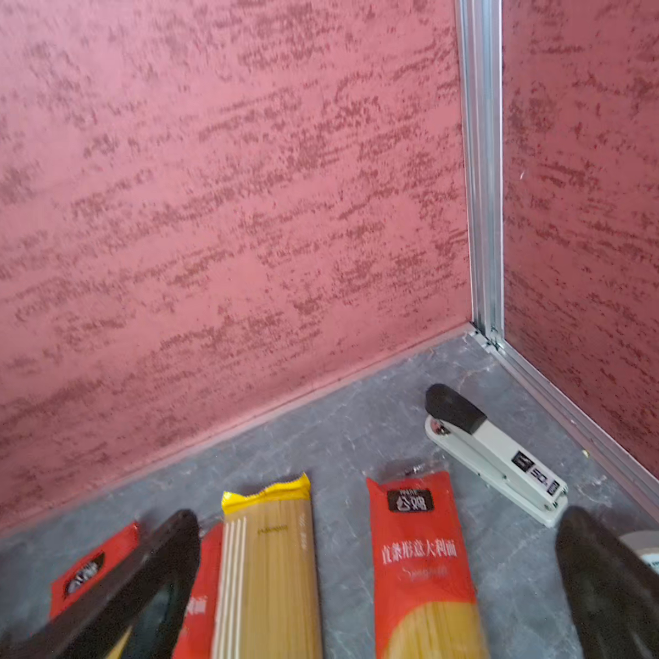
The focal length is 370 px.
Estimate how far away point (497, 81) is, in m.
0.385
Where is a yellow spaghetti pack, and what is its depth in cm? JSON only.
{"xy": [268, 559], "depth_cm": 32.5}
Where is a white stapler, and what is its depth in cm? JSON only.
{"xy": [496, 456], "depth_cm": 33.4}
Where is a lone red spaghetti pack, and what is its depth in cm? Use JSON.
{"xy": [422, 564], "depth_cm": 28.6}
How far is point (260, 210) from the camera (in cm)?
38.6
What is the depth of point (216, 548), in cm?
34.2
